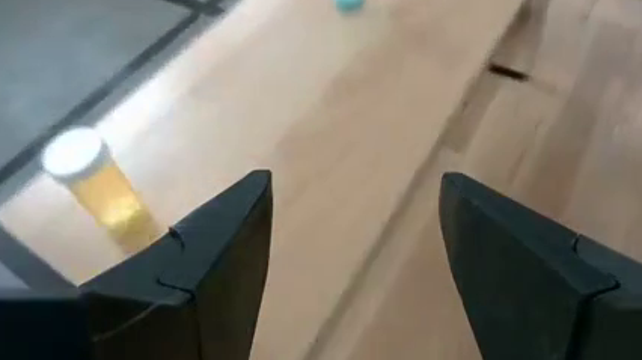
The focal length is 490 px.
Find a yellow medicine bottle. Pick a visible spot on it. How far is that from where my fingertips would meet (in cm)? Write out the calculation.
Where the fingertips would meet: pixel (366, 196), depth ~ 11.0 cm
Yellow medicine bottle: pixel (101, 186), depth ~ 22.3 cm
Forward = object depth - fingertip depth = 22.3 - 11.0 = 11.3 cm
Right of the fingertips ~ -11.0 cm
Down from the fingertips ~ 1.5 cm
Distance = sqrt(forward**2 + right**2 + down**2) = sqrt(11.3**2 + (-11.0)**2 + 1.5**2) = 15.8 cm
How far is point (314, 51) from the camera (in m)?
0.337
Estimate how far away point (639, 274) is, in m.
0.064
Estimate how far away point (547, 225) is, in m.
0.079
